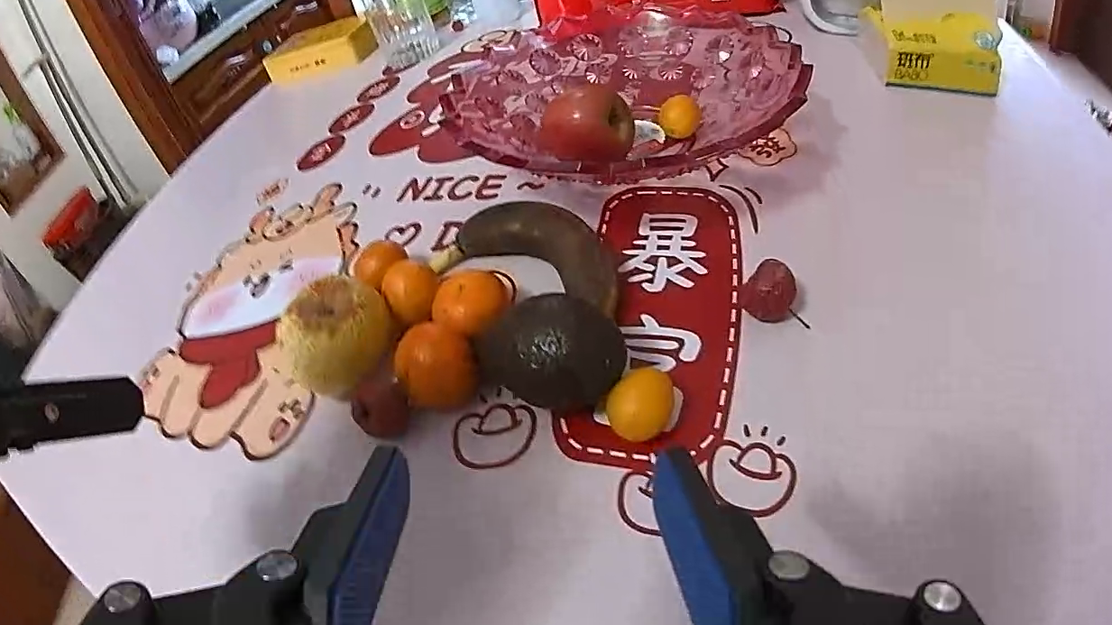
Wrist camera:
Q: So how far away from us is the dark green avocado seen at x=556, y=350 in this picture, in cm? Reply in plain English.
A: The z-distance from the camera to the dark green avocado seen at x=556, y=350 is 25.2 centimetres.
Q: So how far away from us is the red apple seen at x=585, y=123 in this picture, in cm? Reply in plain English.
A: The z-distance from the camera to the red apple seen at x=585, y=123 is 36.0 centimetres.
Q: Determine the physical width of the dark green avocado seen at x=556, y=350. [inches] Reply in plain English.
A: The real width of the dark green avocado seen at x=556, y=350 is roughly 2.6 inches.
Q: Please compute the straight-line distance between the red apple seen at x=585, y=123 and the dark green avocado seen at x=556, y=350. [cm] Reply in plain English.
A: The dark green avocado seen at x=556, y=350 lies at a distance from the red apple seen at x=585, y=123 of about 18.5 centimetres.
